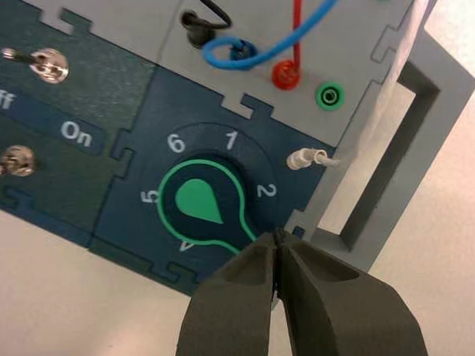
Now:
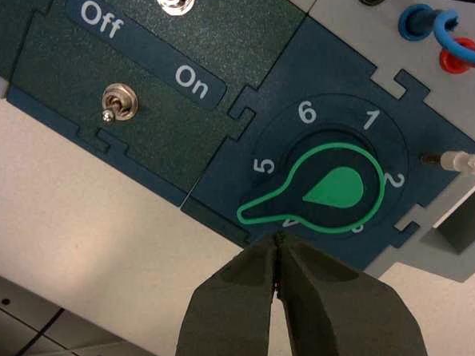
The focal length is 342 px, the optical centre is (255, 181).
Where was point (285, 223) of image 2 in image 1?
[183, 247]
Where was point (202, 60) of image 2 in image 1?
[82, 115]
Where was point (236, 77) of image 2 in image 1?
[111, 124]
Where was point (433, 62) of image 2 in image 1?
[267, 84]
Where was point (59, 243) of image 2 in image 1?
[13, 316]
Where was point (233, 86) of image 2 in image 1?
[111, 132]
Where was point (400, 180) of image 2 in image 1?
[272, 190]
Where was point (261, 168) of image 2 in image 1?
[148, 199]
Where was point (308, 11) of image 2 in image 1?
[157, 62]
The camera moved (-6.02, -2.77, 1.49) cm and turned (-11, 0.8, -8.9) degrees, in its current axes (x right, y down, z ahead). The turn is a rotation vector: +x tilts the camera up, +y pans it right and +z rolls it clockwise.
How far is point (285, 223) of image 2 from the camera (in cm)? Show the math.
Match in image 1: (183, 247)
Lens distortion: small
With the camera's turn undone = (183, 247) rotated by (11, -0.8, 8.9) degrees = (175, 169)
Disparity in x = 175 - 285 = -110 px
Pixels from centre = 175 - 255 = -80 px
Depth = (focal length · move right - pixels from centre · move ahead) / disparity = (342 · (-6.02) - (-80) · 1.49) / (-110) = (-2058.84 - (-119.2)) / (-110) = -1939.64 / (-110) = 17.6 cm
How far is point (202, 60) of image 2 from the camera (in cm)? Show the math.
Match in image 1: (82, 115)
Lens distortion: small
With the camera's turn undone = (82, 115) rotated by (11, -0.8, 8.9) degrees = (83, 14)
Disparity in x = 83 - 202 = -119 px
Pixels from centre = 83 - 255 = -172 px
Depth = (focal length · move right - pixels from centre · move ahead) / disparity = (342 · (-6.02) - (-172) · 1.49) / (-119) = (-2058.84 - (-256.28)) / (-119) = -1802.56 / (-119) = 15.1 cm
